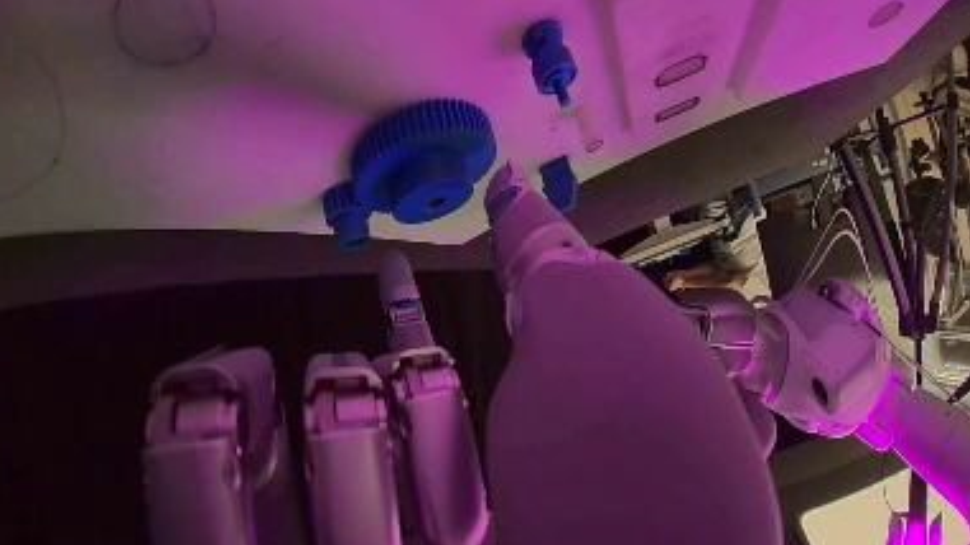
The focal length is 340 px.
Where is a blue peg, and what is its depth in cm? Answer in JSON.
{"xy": [553, 54], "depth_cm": 9.2}
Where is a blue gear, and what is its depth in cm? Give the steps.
Position in the image: (421, 166)
Opposite edges: (356, 195), (491, 128)
Apparent size = sqrt((491 - 356)^2 + (195 - 128)^2) = 151 px
Physical size: about 5.8 cm
Depth = focal length * physical size / apparent size = 340 * 5.8 / 151 = 13.1 cm
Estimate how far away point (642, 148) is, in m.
0.22
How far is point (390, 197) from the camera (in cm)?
13.3
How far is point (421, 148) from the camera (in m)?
0.12
